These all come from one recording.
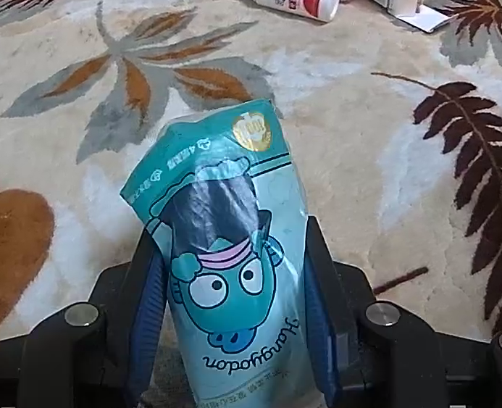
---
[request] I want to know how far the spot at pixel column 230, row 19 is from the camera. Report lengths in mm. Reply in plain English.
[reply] Looking through the camera, the spot at pixel column 230, row 19 is about 285 millimetres away.
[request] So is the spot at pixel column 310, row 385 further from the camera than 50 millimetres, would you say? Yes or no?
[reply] Yes
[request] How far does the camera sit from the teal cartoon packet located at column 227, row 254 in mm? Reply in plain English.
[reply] The distance from the camera to the teal cartoon packet located at column 227, row 254 is 97 millimetres.
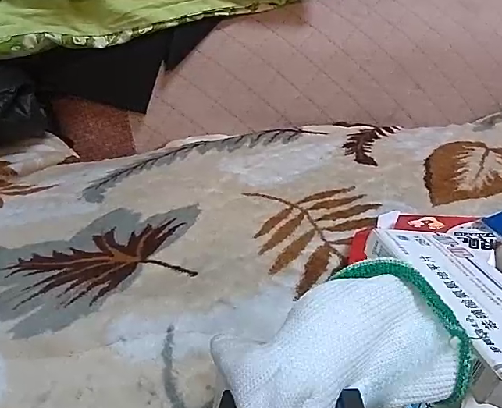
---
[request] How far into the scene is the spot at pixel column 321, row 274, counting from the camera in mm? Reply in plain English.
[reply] Measured from the camera, the spot at pixel column 321, row 274 is 271 millimetres away.
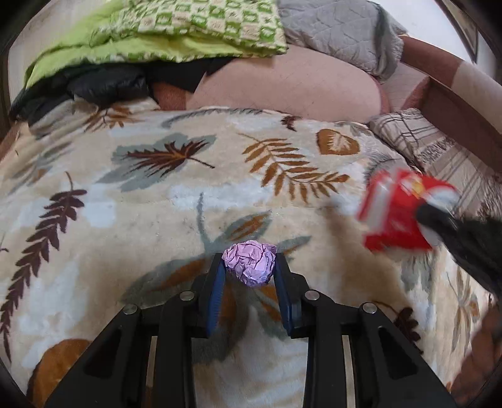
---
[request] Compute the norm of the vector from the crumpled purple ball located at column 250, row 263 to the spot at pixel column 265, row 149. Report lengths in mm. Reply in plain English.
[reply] The Euclidean distance from the crumpled purple ball located at column 250, row 263 to the spot at pixel column 265, row 149 measures 206 millimetres.
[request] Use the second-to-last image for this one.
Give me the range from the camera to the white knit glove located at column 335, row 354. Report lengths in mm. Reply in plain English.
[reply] The distance from the camera to the white knit glove located at column 335, row 354 is 110 millimetres.
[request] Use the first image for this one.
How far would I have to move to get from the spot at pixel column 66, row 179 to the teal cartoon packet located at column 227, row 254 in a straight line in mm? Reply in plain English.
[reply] The Euclidean distance from the spot at pixel column 66, row 179 to the teal cartoon packet located at column 227, row 254 measures 123 millimetres.
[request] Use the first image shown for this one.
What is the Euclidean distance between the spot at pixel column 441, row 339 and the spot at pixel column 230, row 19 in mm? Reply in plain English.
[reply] The estimated distance from the spot at pixel column 230, row 19 to the spot at pixel column 441, row 339 is 261 millimetres.
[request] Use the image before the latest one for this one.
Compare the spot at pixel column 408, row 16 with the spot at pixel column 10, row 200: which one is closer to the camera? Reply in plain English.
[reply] Comparing the spot at pixel column 408, row 16 and the spot at pixel column 10, row 200, the smaller distance from the camera belongs to the spot at pixel column 10, row 200.
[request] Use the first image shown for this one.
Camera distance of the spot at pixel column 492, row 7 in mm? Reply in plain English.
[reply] The scene depth at the spot at pixel column 492, row 7 is 306 millimetres.
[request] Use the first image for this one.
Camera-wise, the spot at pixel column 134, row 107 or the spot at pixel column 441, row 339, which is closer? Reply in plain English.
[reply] In the depth comparison of the spot at pixel column 134, row 107 and the spot at pixel column 441, row 339, the closer one is the spot at pixel column 441, row 339.
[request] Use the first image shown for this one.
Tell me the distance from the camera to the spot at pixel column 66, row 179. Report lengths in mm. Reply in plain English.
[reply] The z-distance from the camera to the spot at pixel column 66, row 179 is 190 millimetres.
